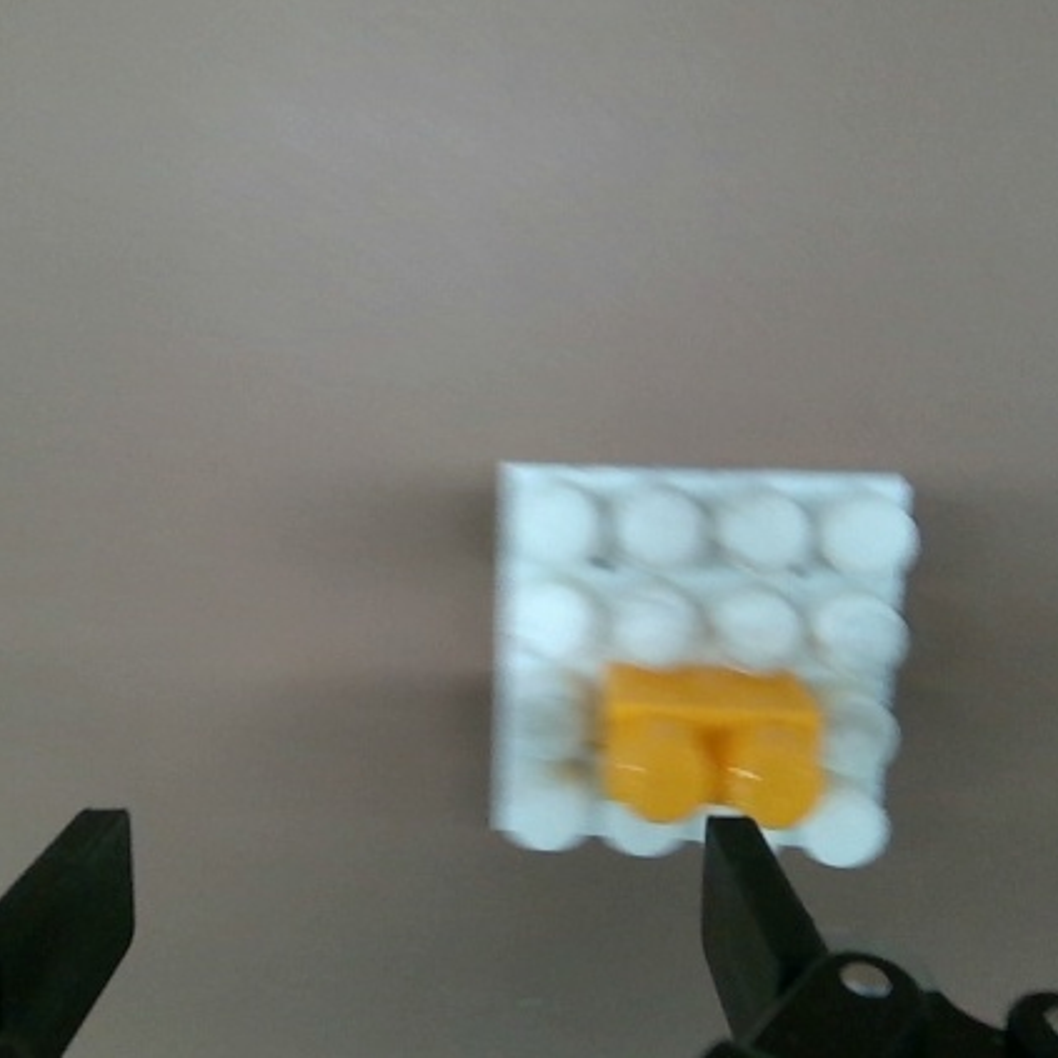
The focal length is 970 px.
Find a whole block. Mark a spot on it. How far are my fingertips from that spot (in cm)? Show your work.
Where the fingertips would meet: at (422, 834), depth ≈ 16.4 cm
Whole block: at (706, 739), depth ≈ 28.0 cm
Ahead = object depth − fingertip depth = 28.0 − 16.4 = 11.6 cm
Right of the fingertips ≈ 7.5 cm
Down from the fingertips ≈ 1.6 cm
Total distance = √(ahead² + right² + down²) = √(11.6² + 7.5² + 1.6²) = 13.9 cm
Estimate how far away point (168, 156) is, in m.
0.31
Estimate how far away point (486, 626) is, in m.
0.33
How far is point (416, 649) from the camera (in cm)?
33.0
